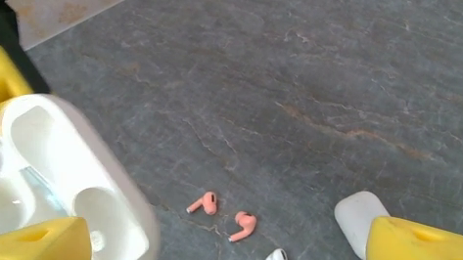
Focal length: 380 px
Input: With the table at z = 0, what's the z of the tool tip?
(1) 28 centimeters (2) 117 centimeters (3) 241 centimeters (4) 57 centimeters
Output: 1
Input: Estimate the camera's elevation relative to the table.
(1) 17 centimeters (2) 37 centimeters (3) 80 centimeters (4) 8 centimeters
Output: 2
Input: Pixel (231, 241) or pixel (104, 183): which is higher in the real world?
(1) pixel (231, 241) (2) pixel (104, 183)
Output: 2
